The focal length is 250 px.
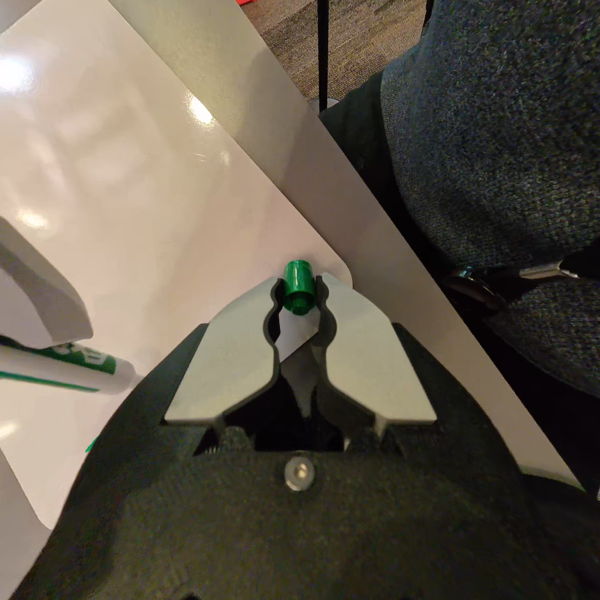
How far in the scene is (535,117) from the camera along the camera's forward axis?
0.303ft

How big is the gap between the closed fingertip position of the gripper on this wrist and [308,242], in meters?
0.025

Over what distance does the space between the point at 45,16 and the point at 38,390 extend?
271 mm

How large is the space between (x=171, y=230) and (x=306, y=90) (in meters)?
1.177

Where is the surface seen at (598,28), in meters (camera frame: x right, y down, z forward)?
(0.084, -0.077, 0.071)

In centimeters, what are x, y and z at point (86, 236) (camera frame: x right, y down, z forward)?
(-13.9, -4.2, 16.4)

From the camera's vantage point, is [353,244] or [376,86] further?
[376,86]

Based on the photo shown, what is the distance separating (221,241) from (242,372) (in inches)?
4.08

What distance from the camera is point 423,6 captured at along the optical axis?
101.0 centimetres

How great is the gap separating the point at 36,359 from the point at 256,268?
3.89 inches

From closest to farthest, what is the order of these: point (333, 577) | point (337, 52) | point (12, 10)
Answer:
point (333, 577)
point (12, 10)
point (337, 52)

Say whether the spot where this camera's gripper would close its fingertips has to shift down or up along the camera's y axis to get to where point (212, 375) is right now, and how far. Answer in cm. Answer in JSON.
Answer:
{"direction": "down", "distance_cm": 3.3}

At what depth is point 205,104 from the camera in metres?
0.167

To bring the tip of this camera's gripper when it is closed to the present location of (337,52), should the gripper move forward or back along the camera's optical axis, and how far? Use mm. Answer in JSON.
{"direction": "forward", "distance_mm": 880}

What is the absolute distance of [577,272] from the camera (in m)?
0.099

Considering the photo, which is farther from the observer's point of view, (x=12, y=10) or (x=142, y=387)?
(x=12, y=10)

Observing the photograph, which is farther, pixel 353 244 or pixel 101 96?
pixel 101 96

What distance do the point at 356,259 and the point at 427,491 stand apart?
4.60 inches

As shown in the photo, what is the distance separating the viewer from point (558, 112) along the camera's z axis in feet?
0.282

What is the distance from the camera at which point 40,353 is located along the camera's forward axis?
0.277 ft

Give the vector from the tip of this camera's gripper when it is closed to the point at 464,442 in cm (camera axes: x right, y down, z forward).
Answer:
(3.7, 4.3, -8.5)

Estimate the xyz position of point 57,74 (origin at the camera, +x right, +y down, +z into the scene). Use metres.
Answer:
(-0.174, -0.162, 0.181)

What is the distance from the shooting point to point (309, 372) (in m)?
0.142

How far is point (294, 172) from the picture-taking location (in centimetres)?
15.6

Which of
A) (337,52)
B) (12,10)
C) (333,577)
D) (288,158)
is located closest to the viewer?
(333,577)

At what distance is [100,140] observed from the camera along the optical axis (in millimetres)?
171

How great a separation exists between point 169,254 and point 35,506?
0.543 feet
